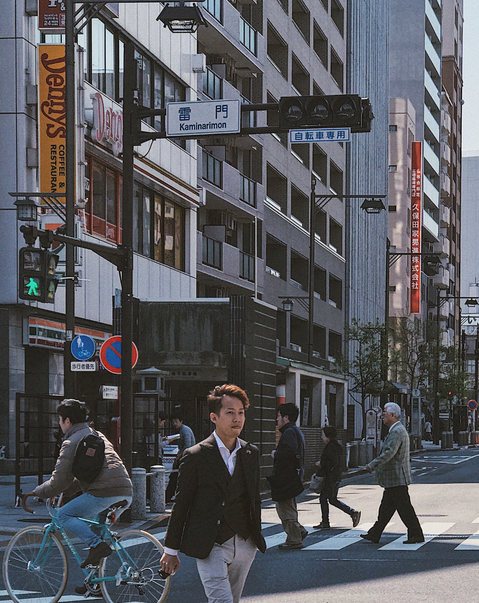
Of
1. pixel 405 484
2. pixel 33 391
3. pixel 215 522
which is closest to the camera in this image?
pixel 215 522

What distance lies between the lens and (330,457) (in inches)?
693

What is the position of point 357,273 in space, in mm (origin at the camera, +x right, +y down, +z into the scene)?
(7257, -1712, 69940)

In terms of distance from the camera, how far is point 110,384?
77.7 ft

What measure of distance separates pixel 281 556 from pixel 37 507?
7.36 metres

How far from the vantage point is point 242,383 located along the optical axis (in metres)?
24.5

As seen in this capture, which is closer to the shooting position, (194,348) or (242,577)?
(242,577)

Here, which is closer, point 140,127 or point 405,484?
point 405,484

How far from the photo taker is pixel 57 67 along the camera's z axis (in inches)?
1084

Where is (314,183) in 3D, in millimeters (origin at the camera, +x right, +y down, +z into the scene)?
(2562, -4007, 38690)

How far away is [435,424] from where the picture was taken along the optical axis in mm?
75620

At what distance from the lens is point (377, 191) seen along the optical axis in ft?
256

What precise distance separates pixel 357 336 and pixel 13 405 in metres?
28.2

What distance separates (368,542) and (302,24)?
1849 inches

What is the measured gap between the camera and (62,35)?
94.0ft

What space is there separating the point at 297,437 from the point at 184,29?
6.58 metres

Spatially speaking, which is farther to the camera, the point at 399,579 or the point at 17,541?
the point at 399,579

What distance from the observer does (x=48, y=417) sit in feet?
73.0

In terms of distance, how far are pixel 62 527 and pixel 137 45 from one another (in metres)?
27.3

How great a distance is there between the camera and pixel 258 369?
84.2ft

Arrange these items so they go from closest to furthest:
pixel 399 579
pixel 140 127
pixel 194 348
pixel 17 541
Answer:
1. pixel 17 541
2. pixel 399 579
3. pixel 140 127
4. pixel 194 348

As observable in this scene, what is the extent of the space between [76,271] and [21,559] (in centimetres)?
1969

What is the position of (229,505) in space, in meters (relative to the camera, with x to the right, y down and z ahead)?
(-0.06, 1.19, 6.60)
